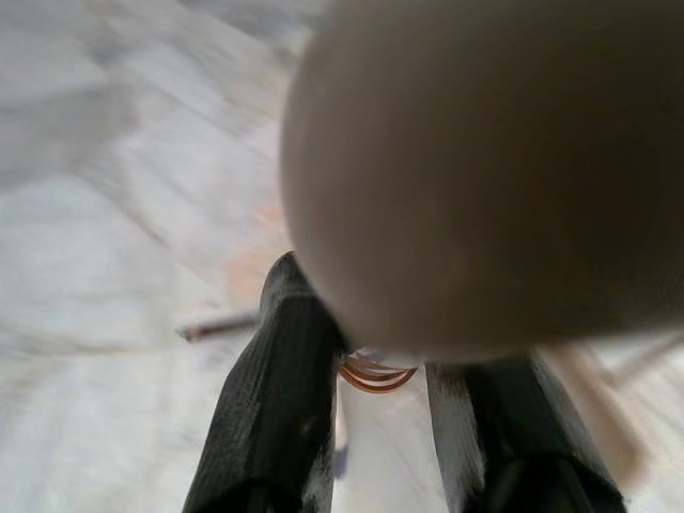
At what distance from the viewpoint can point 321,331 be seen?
3.25 inches

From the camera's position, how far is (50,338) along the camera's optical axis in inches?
32.29

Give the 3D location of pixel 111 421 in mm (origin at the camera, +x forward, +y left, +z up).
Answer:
(763, 416, -295)

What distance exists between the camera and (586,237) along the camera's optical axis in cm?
10.9

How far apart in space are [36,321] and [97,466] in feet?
1.002

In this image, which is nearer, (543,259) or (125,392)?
(543,259)

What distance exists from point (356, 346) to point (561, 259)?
5.6 centimetres

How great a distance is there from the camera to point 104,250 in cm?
89.2

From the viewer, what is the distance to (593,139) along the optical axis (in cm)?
10.7

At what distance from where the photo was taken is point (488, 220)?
105 millimetres

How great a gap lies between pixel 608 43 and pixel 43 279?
102.0 cm

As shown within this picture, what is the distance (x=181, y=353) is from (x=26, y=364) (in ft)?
0.958

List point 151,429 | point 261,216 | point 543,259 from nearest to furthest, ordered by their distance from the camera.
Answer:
1. point 543,259
2. point 151,429
3. point 261,216

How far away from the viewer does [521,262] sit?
0.106 m

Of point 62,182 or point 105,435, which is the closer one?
point 105,435

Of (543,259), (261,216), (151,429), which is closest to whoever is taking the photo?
(543,259)

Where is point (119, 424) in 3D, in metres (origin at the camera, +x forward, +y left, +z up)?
(0.760, 0.401, -0.300)

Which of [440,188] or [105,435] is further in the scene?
[105,435]

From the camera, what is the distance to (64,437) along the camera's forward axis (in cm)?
75.9

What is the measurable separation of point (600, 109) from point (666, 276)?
0.177 feet

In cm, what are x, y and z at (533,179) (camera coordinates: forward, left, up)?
(10.6, -4.5, 1.8)

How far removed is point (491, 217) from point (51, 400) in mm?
925

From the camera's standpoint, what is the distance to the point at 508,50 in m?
0.115
